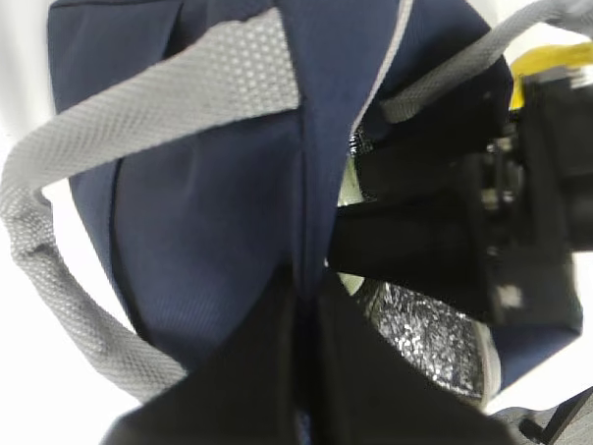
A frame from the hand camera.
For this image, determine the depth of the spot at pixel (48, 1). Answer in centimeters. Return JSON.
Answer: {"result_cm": 25.8}
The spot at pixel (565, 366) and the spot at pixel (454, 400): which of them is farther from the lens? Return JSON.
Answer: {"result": "spot at pixel (565, 366)"}
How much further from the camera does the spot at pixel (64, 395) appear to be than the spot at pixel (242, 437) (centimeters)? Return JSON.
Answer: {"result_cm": 24.6}
